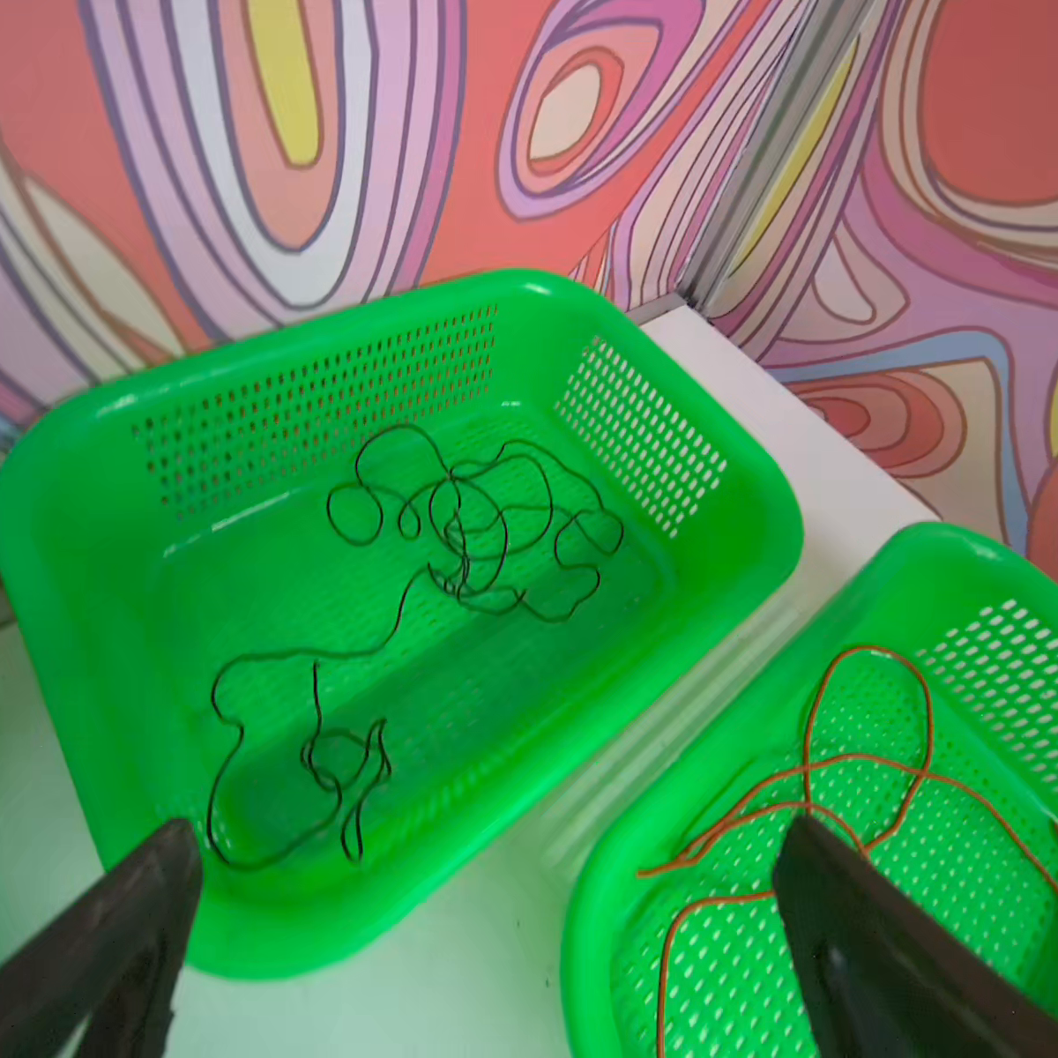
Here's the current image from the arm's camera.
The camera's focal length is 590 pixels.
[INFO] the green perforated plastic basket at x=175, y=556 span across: 26.8 cm.
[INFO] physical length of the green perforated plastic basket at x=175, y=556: 38.4 cm.
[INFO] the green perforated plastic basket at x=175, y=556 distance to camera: 35.0 cm.
